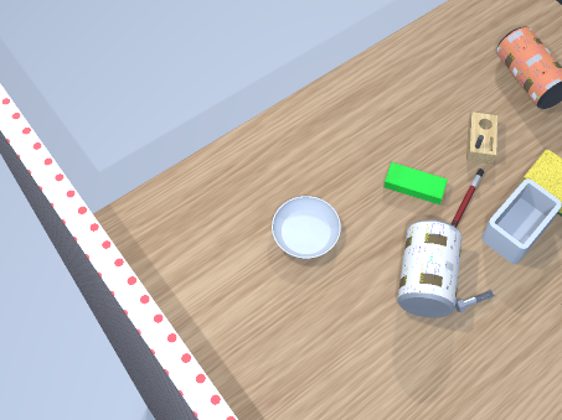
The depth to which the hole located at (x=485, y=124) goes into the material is 1.9 cm.
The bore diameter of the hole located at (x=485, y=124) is 2.0 cm.
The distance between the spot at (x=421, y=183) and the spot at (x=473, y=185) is 7.9 cm.
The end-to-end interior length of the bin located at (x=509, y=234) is 8.4 cm.
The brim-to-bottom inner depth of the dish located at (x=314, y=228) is 1.6 cm.
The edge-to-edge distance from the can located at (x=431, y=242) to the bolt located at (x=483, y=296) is 1.0 cm.
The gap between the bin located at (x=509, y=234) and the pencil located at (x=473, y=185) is 3.7 cm.
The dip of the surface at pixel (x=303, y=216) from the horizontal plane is 2 deg.
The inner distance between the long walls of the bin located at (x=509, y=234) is 4.8 cm.
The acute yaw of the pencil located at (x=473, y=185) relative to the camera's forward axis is 31 deg.
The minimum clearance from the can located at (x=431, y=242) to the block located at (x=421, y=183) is 6.1 cm.
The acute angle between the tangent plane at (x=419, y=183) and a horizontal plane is 1 deg.
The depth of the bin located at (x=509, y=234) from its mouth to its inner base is 4.3 cm.
